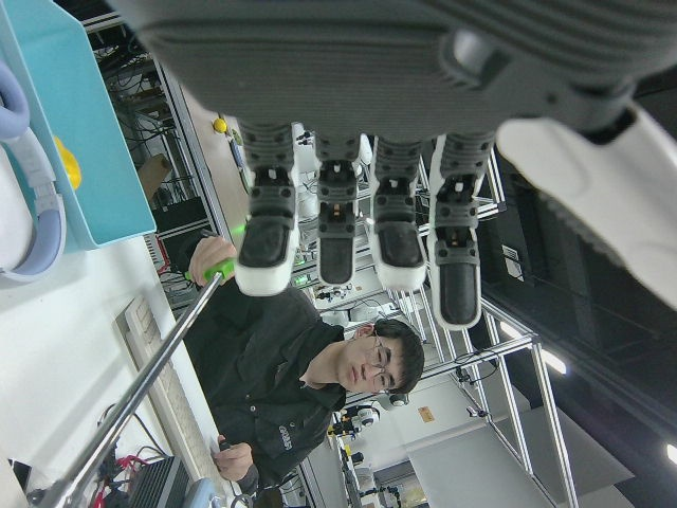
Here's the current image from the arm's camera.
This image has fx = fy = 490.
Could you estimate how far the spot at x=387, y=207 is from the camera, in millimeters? About 189 mm.
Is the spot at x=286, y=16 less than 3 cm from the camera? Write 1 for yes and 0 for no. 0
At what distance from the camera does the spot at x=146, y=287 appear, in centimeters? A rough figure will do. Approximately 93 cm.
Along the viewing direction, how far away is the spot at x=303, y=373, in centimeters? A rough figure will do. Somewhere near 124 cm.
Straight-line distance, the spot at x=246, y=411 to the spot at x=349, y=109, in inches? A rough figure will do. 47 in or so.
